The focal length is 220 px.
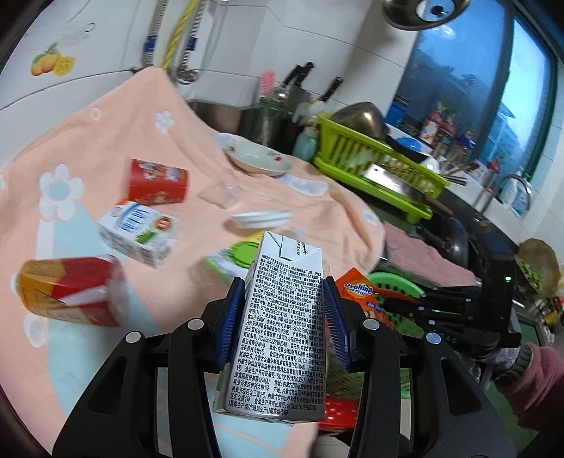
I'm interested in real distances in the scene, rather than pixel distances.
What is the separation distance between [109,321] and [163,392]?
0.087 metres

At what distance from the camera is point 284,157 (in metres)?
0.598

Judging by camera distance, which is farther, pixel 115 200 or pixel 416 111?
pixel 416 111

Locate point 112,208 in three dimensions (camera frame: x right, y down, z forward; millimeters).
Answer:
(-243, -28, 239)

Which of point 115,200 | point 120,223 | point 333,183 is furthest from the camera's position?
point 333,183

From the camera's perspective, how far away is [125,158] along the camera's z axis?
0.312 metres

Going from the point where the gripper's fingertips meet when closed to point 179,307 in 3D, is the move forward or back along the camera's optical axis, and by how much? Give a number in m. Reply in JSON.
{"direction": "forward", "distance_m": 0.085}

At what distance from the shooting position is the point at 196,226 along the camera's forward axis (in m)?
0.321

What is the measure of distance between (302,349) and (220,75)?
2.378 ft

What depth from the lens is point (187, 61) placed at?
408mm

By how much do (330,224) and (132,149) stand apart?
0.407 metres

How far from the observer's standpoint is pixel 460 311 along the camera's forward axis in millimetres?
181

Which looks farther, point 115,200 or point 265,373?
point 115,200

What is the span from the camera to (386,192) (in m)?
0.544

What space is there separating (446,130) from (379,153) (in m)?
0.537

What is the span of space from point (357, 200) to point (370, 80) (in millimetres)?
522

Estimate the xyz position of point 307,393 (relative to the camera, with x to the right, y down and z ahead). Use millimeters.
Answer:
(10, 71, 73)

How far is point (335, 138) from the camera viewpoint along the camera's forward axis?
50.9 centimetres

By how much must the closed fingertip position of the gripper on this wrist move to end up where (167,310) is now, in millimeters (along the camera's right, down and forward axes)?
(-130, 59, 76)

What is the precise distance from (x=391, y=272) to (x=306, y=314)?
1.289ft

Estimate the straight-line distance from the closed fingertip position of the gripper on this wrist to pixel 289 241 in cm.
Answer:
2.7

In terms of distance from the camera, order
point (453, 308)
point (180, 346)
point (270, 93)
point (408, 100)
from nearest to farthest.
point (180, 346) < point (453, 308) < point (270, 93) < point (408, 100)

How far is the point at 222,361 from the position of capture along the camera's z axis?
66 mm

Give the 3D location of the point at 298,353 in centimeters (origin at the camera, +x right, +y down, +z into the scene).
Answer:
(0.6, 5.7, 8.6)

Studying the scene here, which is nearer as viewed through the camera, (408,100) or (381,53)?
(381,53)

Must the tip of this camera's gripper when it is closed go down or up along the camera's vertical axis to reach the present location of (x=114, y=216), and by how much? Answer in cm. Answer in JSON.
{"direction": "up", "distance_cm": 5.0}

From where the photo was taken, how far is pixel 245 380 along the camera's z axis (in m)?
0.069
